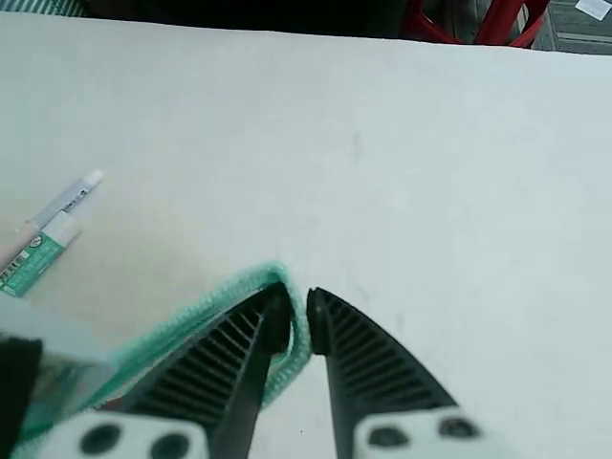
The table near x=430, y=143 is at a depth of 362 millimetres.
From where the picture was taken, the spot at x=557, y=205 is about 346 millimetres away.
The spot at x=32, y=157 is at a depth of 356 millimetres.
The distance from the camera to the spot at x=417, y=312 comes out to 318 millimetres.
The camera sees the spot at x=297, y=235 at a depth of 335 millimetres.
